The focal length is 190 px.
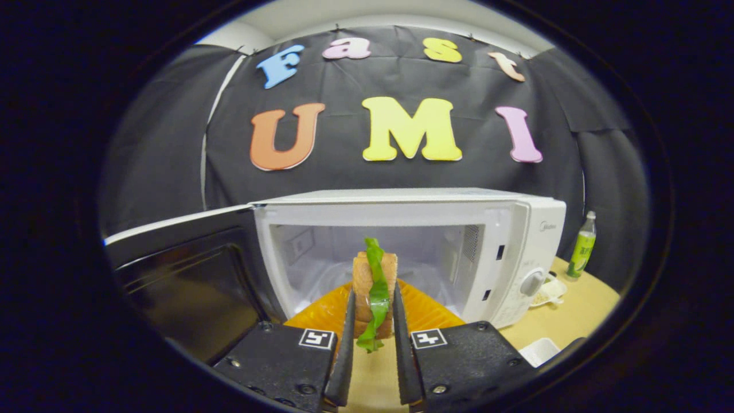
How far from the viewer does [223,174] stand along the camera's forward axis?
47.9cm

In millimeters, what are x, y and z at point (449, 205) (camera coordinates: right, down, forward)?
(86, -6, 182)

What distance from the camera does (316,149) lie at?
56.3 cm

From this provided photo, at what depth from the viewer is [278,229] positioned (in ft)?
0.81

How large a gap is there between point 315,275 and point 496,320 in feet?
1.22

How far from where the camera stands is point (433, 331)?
6.6 centimetres

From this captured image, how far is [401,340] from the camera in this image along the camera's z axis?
0.07m

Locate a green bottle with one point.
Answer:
[582, 247]

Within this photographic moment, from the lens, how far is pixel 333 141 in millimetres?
568

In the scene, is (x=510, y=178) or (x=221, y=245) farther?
(x=510, y=178)

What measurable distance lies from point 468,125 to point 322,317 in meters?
0.72

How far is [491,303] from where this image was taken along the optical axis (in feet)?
0.62

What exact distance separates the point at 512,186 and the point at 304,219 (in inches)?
27.32

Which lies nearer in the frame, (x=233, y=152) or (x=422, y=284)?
(x=422, y=284)

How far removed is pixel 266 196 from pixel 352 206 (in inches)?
19.00

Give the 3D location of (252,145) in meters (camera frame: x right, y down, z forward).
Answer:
(-0.414, -0.258, 0.505)

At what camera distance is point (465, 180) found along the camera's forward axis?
548mm

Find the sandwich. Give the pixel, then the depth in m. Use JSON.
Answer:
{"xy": [373, 292], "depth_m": 0.119}

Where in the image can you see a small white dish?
(548, 291)

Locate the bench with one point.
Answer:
(584, 310)

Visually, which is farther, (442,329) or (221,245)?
(221,245)

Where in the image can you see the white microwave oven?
(402, 241)
